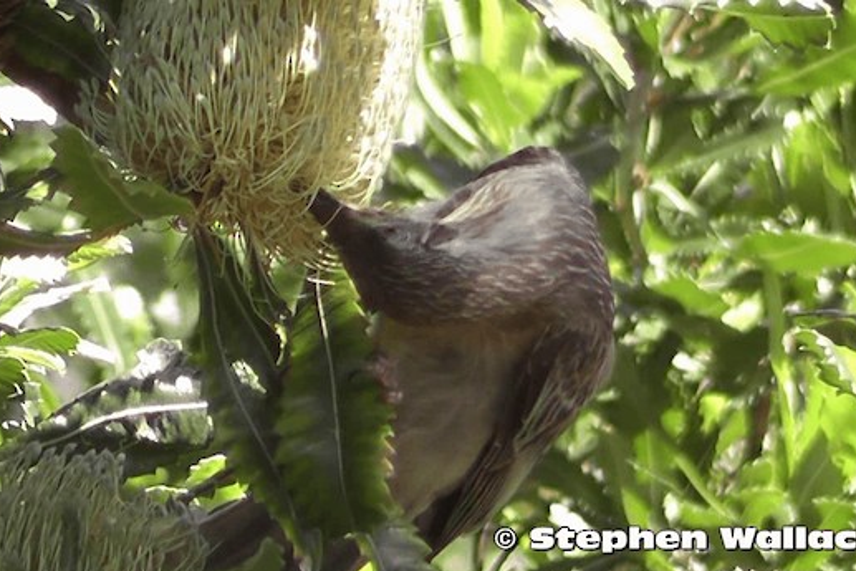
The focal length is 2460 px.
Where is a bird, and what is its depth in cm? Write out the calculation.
Location: (480, 330)
Opposite edges: (434, 555), (504, 158)
Apparent size = √((504 - 434)² + (555 - 158)²) = 403 px
Actual size ≈ 16.0 cm
Depth = focal length · actual size / apparent size = 2460 · 16.0 / 403 = 97.7 cm
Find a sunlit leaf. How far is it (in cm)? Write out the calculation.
Location: (108, 187)
Opposite edges: (52, 148), (189, 214)
Apparent size = √((189 - 52)² + (214 - 148)²) = 152 px
Actual size ≈ 5.1 cm
Depth = focal length · actual size / apparent size = 2460 · 5.1 / 152 = 82.5 cm
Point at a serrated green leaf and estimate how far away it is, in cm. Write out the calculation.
Location: (244, 381)
Opposite edges: (207, 232), (300, 547)
Apparent size = √((300 - 207)² + (547 - 232)²) = 328 px
Actual size ≈ 12.0 cm
Depth = focal length · actual size / apparent size = 2460 · 12.0 / 328 = 90.0 cm
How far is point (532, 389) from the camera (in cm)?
98.7
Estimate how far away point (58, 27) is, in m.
0.89
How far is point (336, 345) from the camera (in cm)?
90.2
